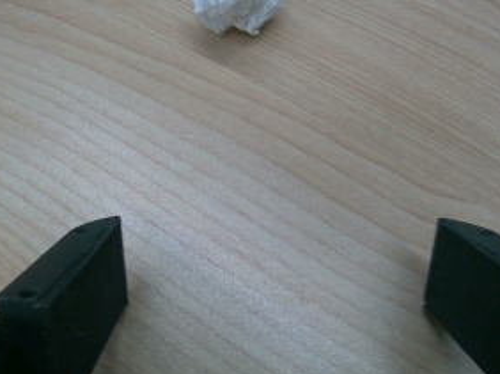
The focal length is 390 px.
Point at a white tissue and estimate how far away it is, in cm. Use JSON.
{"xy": [242, 18], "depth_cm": 13.4}
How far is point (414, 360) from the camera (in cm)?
9.7
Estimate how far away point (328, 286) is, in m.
0.105
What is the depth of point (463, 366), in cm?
9.7
